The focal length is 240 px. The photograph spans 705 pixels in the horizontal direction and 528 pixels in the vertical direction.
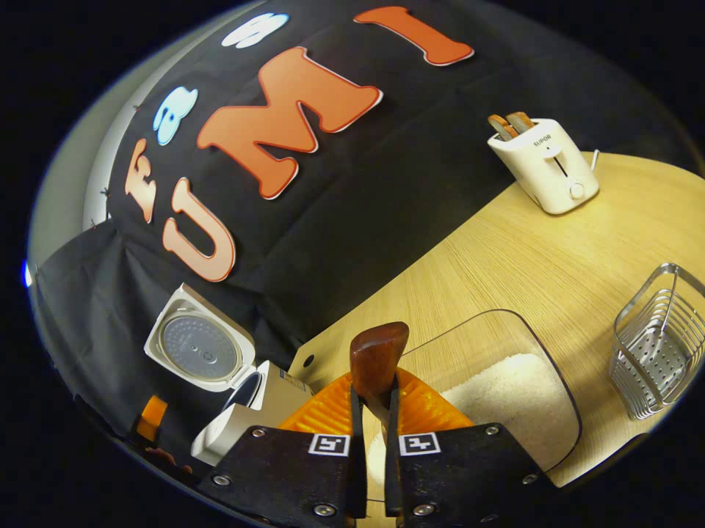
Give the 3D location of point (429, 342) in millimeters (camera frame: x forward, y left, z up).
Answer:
(347, -124, -144)

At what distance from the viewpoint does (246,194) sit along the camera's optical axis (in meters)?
0.491

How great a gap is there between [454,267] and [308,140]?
424 millimetres

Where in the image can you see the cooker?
[235, 411]

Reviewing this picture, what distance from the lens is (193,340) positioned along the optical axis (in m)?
0.366

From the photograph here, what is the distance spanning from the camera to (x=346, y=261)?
58.4 centimetres

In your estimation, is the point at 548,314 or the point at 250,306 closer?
the point at 548,314

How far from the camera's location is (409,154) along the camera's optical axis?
42.8 centimetres

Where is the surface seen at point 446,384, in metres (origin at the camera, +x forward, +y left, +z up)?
(0.247, -0.118, -0.175)

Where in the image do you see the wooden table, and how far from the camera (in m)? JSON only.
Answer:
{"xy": [524, 249], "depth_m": 0.319}

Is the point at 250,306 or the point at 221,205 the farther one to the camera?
the point at 250,306

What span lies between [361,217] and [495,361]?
41.5cm

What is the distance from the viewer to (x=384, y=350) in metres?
0.096

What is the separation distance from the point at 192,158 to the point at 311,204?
370 millimetres

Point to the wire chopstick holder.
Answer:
(664, 341)

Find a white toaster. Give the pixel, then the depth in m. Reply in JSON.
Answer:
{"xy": [547, 163], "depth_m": 0.230}

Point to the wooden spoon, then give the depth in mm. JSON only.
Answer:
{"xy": [377, 358], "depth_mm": 97}

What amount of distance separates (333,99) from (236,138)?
0.233 metres

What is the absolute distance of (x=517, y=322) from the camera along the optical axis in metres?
0.236

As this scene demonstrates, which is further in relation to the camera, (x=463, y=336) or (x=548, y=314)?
(x=463, y=336)

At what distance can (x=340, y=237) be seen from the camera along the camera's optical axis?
1.789ft

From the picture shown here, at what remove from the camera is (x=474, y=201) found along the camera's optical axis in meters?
0.479
